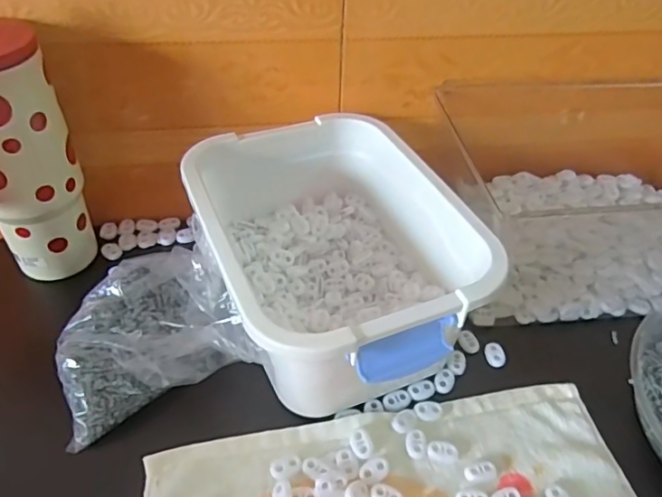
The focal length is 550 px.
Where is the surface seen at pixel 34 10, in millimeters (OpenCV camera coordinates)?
(-234, -188, 440)

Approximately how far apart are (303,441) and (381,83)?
33.1cm

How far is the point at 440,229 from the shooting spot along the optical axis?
44.5cm

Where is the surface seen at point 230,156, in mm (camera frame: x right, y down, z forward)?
(-91, -83, 499)

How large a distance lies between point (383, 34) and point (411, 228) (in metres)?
0.176

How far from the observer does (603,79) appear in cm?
56.2

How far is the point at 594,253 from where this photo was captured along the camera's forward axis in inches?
21.01

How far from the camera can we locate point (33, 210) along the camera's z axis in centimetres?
46.1

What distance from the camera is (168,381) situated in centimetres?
41.3

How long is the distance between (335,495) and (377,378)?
0.085 meters

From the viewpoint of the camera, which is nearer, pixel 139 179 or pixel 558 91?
pixel 558 91

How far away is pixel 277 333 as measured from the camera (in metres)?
0.326

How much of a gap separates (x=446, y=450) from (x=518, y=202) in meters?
0.279

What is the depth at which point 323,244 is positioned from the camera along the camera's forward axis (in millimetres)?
525

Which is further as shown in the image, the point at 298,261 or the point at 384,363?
the point at 298,261

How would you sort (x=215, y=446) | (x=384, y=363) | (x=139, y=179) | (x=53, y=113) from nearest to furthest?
(x=384, y=363) < (x=215, y=446) < (x=53, y=113) < (x=139, y=179)

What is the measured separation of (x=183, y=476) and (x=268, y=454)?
6.0cm

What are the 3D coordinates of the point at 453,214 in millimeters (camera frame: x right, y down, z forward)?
(96, -26, 427)

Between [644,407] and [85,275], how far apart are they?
0.503m

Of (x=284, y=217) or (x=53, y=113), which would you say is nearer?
(x=53, y=113)

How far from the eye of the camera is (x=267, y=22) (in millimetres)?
468

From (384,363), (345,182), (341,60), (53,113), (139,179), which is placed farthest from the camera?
(139,179)

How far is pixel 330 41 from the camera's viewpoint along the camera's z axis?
49.0 centimetres
